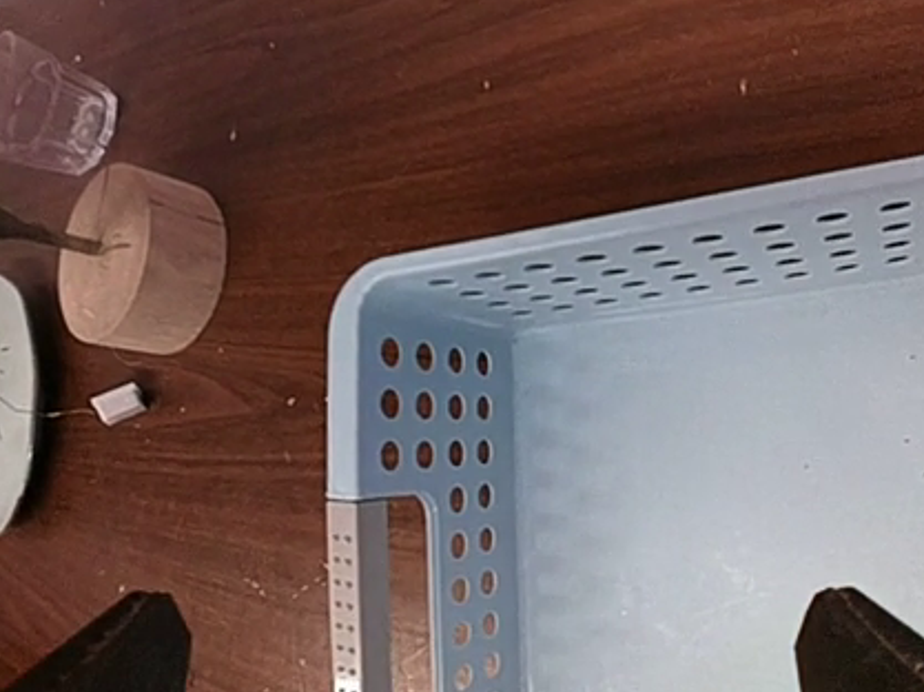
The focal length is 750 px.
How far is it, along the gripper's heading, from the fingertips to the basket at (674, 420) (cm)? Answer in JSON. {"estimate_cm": 12.8}
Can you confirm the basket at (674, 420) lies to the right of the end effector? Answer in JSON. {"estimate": true}
